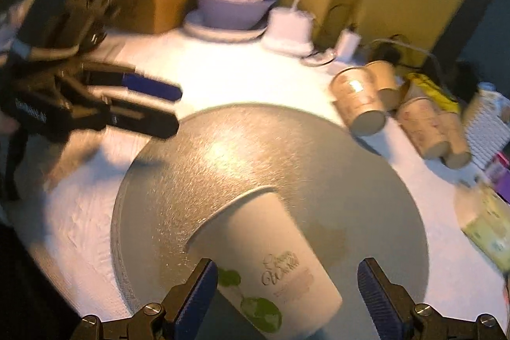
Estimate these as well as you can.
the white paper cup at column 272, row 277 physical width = 56 millimetres
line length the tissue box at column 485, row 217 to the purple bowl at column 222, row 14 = 537 millimetres
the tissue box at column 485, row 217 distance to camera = 233 millimetres
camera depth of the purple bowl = 343 millimetres
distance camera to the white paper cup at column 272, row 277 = 118 millimetres
